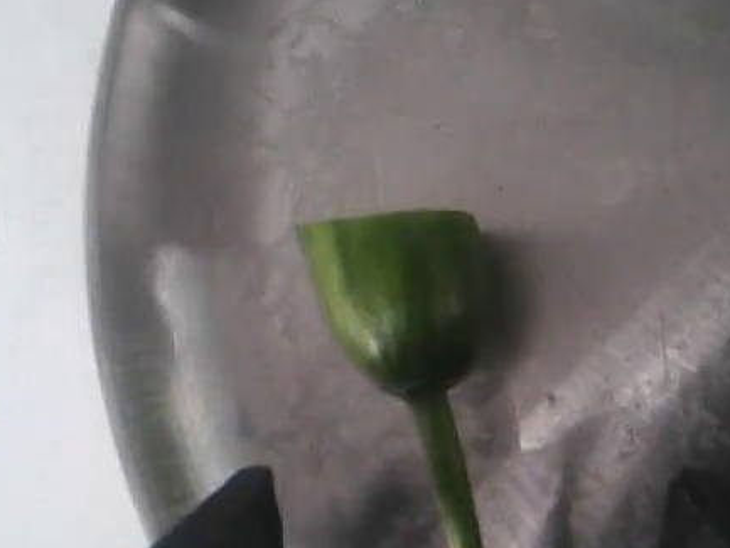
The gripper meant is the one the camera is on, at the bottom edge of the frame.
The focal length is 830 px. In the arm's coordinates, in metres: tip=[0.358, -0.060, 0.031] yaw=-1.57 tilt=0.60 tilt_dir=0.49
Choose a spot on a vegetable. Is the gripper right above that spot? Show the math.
Vegetable: at (397, 277)
Spot straight below the gripper: (504, 520)
Error right in the image ≈ -0.010 m
Error up in the image ≈ 0.036 m
Image right, in the arm's axes = (cos(yaw), sin(yaw)) = (cos(-1.57), sin(-1.57)) = (0.001, -1.000)
Image up, in the arm's axes = (-sin(yaw), cos(yaw)) = (1.000, 0.001)
Move = error right × image right + error up × image up = -0.010 × (0.001, -1.000) + 0.036 × (1.000, 0.001) = (0.036, 0.010) m
New position = tip + move = (0.358, -0.060) + (0.036, 0.010) = (0.394, -0.050) m
Distance to move = √(0.036² + 0.010²) = 0.037 m
Lined up (within 0.02 m)? 0.037 ≥ 0.02, so no
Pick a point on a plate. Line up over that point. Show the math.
Plate: at (724, 155)
Spot straight below the gripper: (504, 520)
Error right in the image ≈ 0.036 m
Error up in the image ≈ 0.058 m
Image right, in the arm's axes = (cos(yaw), sin(yaw)) = (cos(-1.57), sin(-1.57)) = (0.001, -1.000)
Image up, in the arm's axes = (-sin(yaw), cos(yaw)) = (1.000, 0.001)
Move = error right × image right + error up × image up = 0.036 × (0.001, -1.000) + 0.058 × (1.000, 0.001) = (0.058, -0.036) m
New position = tip + move = (0.358, -0.060) + (0.058, -0.036) = (0.416, -0.096) m
Distance to move = √(0.058² + (-0.036)²) = 0.068 m
Lined up before the move (within 0.02 m)? 0.068 ≥ 0.02, so no
